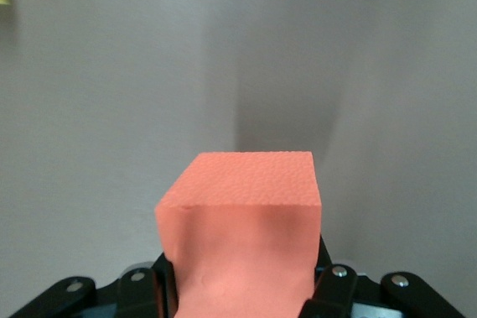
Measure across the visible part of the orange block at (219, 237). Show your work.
Physical span ≈ 5.7 cm
Opposite edges: (160, 237), (318, 237)
Apparent span = 318 − 160 = 158 px
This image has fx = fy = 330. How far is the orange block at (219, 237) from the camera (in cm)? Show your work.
Distance = focal length × physical span / apparent span = 330 × 5.7 / 158 = 11.9 cm
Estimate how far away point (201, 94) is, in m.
0.218
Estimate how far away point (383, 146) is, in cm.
23.5
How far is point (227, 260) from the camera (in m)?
0.117
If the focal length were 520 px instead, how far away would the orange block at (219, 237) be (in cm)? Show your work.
Distance = focal length × physical span / apparent span = 520 × 5.7 / 158 = 18.8 cm
